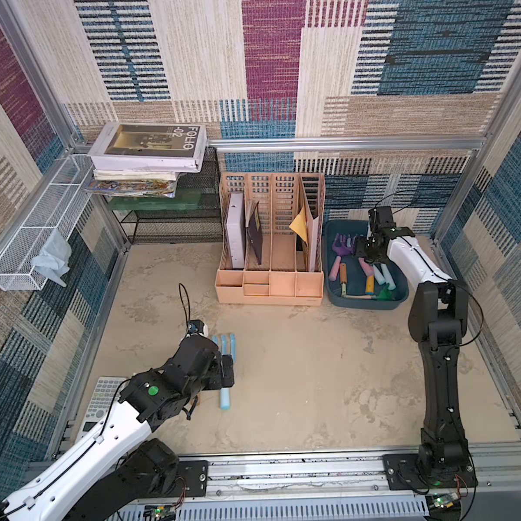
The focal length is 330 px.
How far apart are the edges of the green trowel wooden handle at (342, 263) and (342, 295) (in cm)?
11.8
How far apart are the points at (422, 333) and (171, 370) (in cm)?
48.1
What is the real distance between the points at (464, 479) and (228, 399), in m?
0.572
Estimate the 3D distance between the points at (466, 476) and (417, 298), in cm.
44.8
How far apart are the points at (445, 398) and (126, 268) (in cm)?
103.3
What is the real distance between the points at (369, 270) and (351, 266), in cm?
9.9
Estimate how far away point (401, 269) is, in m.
0.753
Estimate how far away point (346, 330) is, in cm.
100.9
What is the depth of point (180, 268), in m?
1.161
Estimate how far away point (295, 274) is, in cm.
101.2
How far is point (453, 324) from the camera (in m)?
0.647
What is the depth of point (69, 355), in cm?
94.0
